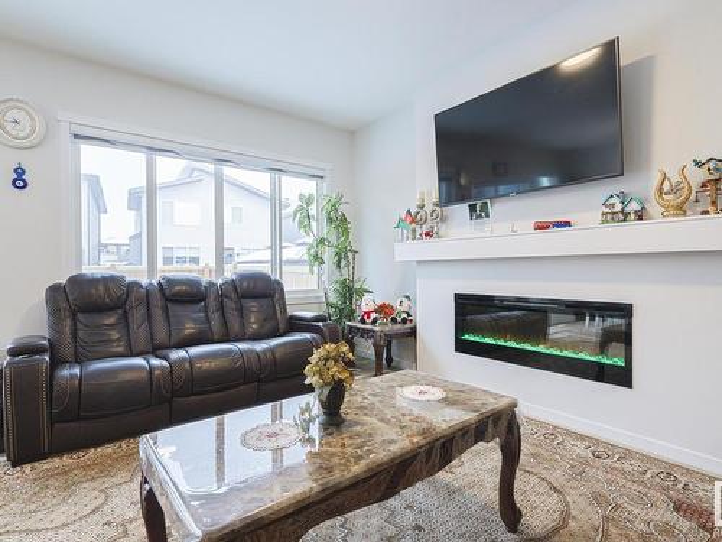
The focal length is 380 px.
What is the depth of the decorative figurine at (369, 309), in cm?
379.5
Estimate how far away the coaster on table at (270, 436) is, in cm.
136.1
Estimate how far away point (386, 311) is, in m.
3.74
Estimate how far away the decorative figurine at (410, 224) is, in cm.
364.8
